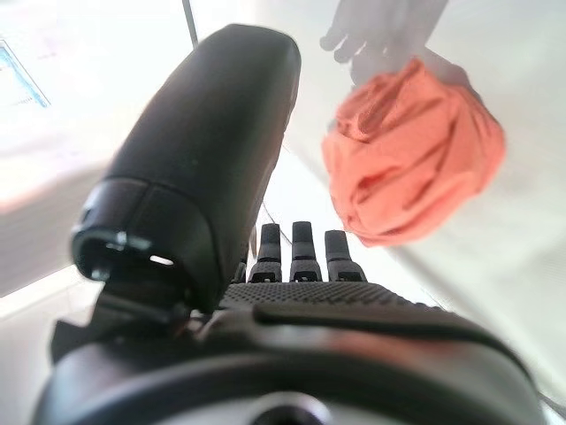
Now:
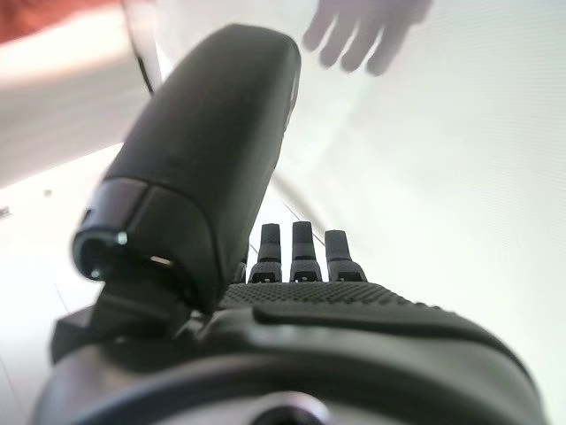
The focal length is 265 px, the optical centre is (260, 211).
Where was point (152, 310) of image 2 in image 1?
on the gripper
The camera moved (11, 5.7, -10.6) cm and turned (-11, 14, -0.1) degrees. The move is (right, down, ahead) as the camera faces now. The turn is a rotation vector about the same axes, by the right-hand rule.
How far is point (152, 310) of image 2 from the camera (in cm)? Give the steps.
In image 1: it moves with the camera, so can't triangulate
Depth by eye ≈ 5.1 cm
